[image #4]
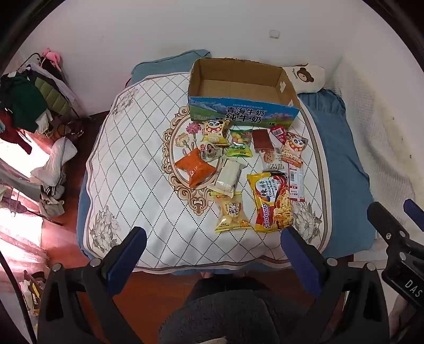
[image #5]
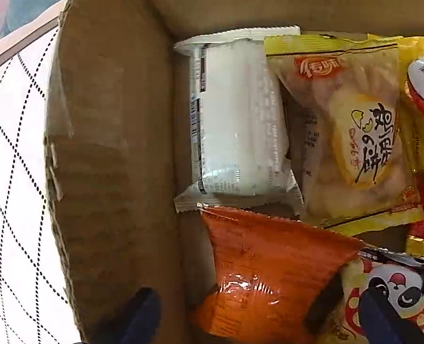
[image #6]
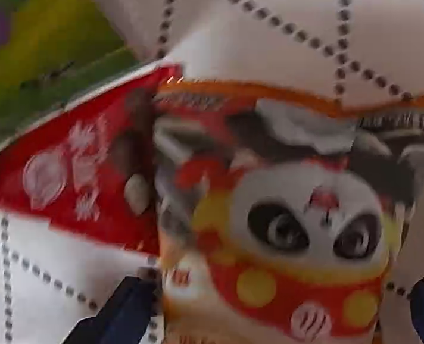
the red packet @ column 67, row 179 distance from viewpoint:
104 millimetres
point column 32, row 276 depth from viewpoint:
109 millimetres
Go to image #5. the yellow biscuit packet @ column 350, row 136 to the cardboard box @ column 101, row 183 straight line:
114 millimetres
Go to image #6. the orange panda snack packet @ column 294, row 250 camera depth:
91 millimetres
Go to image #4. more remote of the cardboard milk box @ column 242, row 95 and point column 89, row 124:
point column 89, row 124
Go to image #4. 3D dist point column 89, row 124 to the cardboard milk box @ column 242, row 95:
1974 millimetres
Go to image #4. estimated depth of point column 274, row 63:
1076 millimetres
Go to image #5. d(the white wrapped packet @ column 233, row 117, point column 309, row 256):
79 millimetres
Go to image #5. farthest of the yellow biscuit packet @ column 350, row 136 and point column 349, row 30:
point column 349, row 30
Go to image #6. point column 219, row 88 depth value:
97 millimetres
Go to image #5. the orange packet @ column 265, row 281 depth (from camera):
126 millimetres
